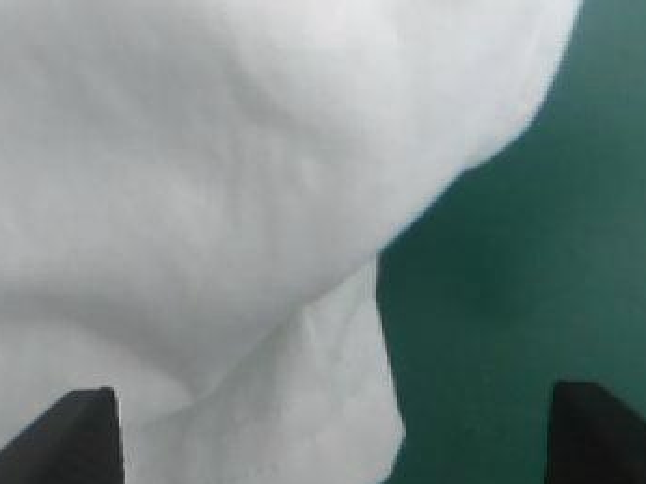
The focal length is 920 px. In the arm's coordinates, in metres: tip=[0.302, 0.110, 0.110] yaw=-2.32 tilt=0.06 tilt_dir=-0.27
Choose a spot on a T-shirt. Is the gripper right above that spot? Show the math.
T-shirt: pixel (95, 123)
Going straight down, the gripper lands at: (327, 380)
Error right in the image ≈ -0.033 m
Error up in the image ≈ 0.040 m
Image right, in the arm's axes = (cos(yaw), sin(yaw)) = (cos(-2.32), sin(-2.32)) = (-0.681, -0.732)
Image up, in the arm's axes = (-sin(yaw), cos(yaw)) = (0.732, -0.681)
Move = error right × image right + error up × image up = -0.033 × (-0.681, -0.732) + 0.040 × (0.732, -0.681) = (0.052, -0.003) m
Target = tip + move = (0.302, 0.110) + (0.052, -0.003) = (0.354, 0.107) m
Distance to move = √(0.052² + (-0.003)²) = 0.052 m
Lined up (within 0.02 m)? 0.052 ≥ 0.02, so no
